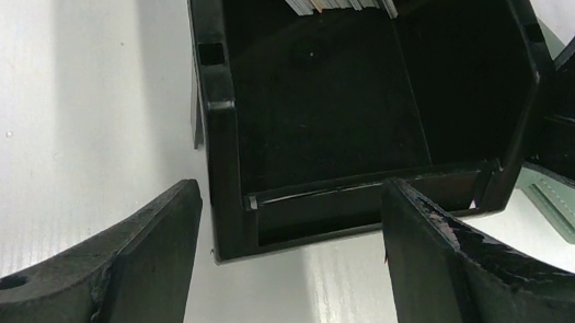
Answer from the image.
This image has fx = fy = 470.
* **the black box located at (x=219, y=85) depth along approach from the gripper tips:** 15 mm
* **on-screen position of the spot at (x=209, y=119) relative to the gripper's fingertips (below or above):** above
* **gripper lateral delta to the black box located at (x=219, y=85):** left by 20 mm
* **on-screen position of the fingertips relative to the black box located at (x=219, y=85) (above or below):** below
